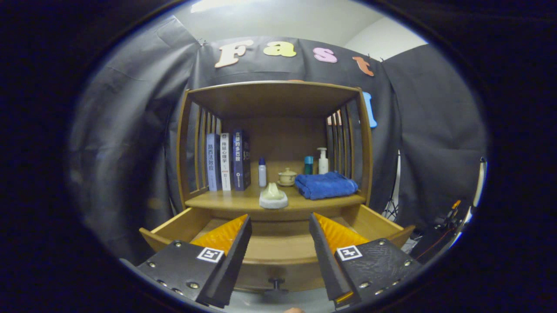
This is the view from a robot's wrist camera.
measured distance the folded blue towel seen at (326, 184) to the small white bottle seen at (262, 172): 284 mm
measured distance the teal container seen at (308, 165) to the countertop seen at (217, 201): 398 mm
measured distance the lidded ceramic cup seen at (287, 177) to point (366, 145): 336 mm
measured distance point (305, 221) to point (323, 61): 1151 mm
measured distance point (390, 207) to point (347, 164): 970 mm
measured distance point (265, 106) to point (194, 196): 465 mm
